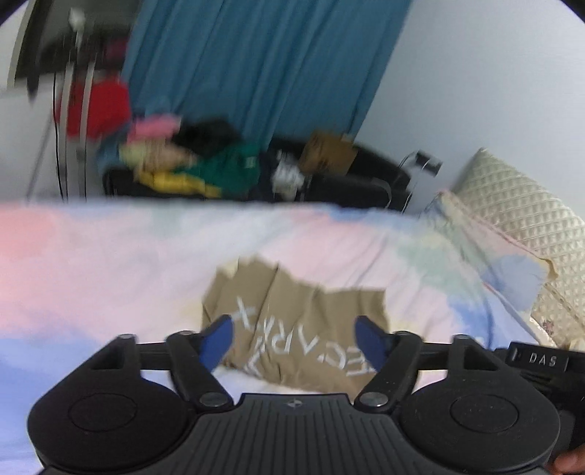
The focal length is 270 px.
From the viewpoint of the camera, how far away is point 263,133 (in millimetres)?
1572

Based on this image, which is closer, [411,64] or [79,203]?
[79,203]

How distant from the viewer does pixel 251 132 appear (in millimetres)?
1545

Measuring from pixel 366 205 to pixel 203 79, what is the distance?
112.8cm

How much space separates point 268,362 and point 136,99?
1409 millimetres

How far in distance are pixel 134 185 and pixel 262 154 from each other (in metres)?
0.620

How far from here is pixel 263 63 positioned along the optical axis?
128.2 cm

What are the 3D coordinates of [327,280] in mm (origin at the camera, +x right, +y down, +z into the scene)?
(68, 52, 562)

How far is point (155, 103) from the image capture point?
111.5 centimetres

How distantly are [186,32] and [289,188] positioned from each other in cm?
103.7

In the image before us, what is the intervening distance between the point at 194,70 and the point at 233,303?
1.382 meters

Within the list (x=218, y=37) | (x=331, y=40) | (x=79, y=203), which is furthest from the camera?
(x=331, y=40)

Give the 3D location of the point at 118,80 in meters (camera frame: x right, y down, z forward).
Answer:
(-0.750, -0.744, 0.794)

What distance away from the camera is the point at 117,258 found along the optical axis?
394 millimetres

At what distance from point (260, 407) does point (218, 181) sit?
3.754 feet

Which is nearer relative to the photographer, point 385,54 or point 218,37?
point 218,37

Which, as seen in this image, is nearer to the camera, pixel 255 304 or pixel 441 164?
pixel 255 304

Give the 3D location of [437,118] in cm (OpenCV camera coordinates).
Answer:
(84.6, -81.4, 130.9)

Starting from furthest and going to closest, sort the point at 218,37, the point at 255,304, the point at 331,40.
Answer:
the point at 331,40 → the point at 218,37 → the point at 255,304

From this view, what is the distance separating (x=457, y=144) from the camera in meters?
1.226

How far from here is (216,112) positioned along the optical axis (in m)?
1.381

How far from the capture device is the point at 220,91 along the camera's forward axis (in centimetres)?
130.9

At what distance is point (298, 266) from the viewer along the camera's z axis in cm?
56.3
